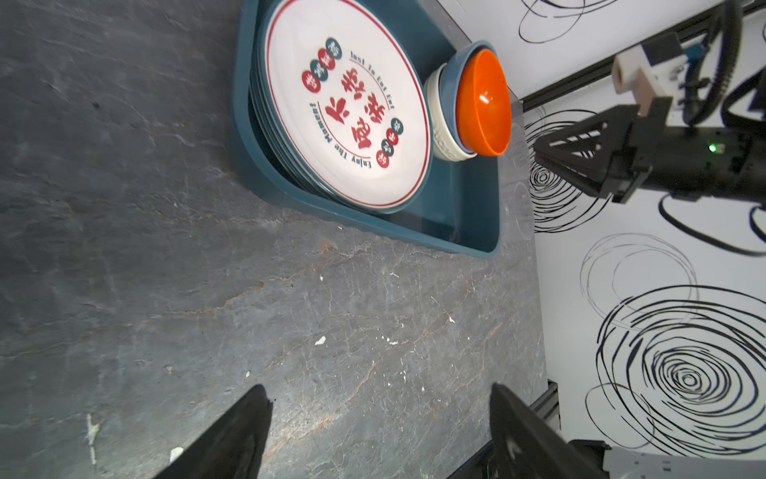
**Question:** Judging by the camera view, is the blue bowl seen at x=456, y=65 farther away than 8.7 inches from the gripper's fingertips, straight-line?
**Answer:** Yes.

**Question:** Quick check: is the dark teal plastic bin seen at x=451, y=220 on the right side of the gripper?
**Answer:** Yes.

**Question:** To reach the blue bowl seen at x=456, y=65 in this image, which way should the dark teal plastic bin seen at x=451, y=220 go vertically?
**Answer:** Up.

